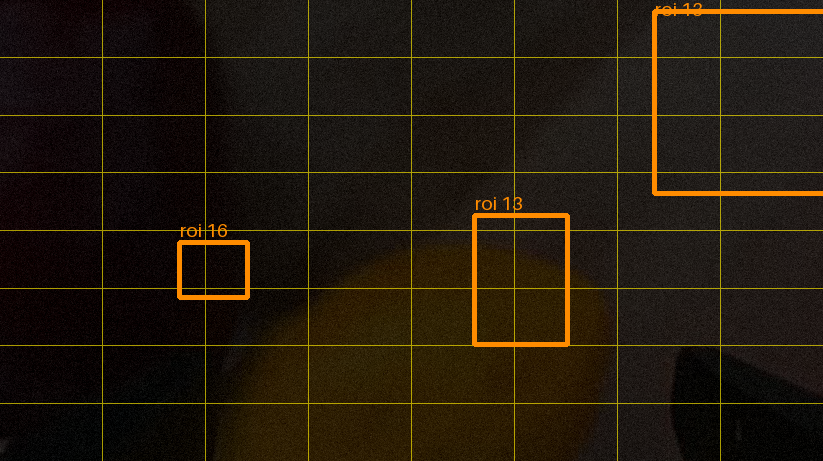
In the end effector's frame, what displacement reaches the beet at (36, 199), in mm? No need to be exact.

62 mm left / 20 mm up / 22 mm forward.

